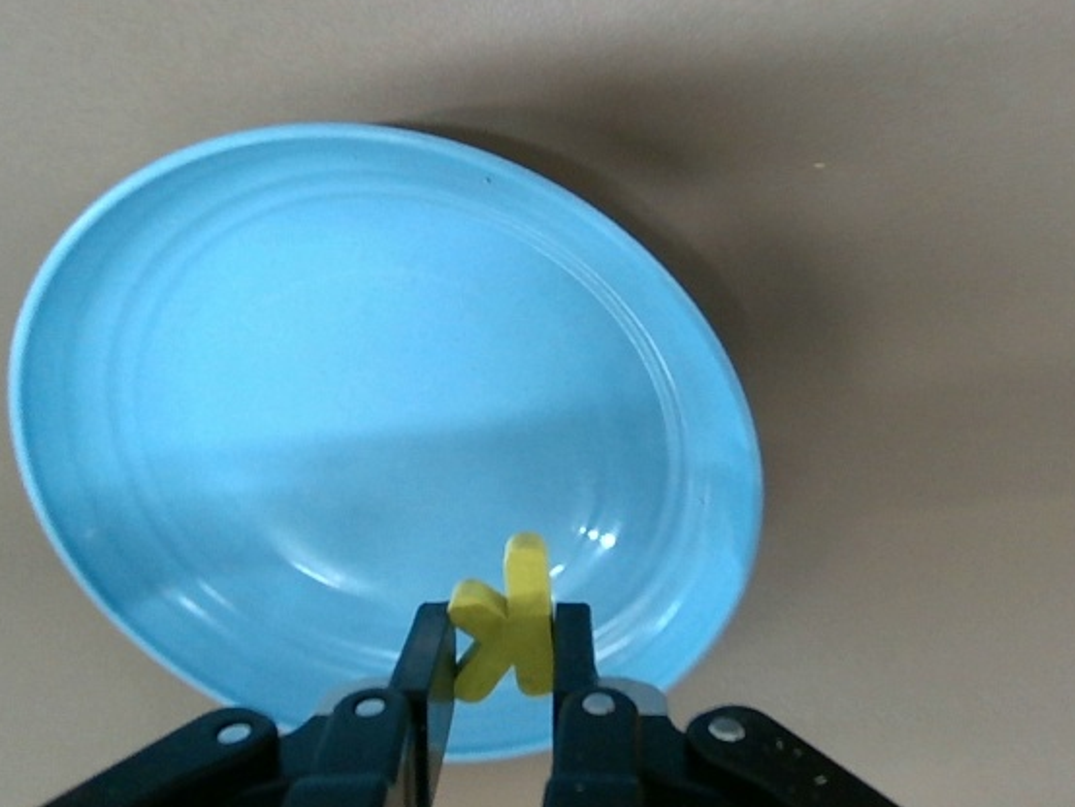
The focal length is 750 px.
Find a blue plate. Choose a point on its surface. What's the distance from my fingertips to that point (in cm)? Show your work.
Where the fingertips would meet: at (502, 647), depth ≈ 16.4 cm
Blue plate: at (325, 359), depth ≈ 20.1 cm
Forward = object depth - fingertip depth = 20.1 - 16.4 = 3.7 cm
Right of the fingertips ≈ -5.0 cm
Down from the fingertips ≈ -6.3 cm
Total distance = √(forward² + right² + down²) = √(3.7² + (-5.0)² + (-6.3)²) = 8.9 cm
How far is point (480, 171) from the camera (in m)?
0.159
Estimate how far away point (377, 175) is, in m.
0.172
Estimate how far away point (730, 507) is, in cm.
19.3
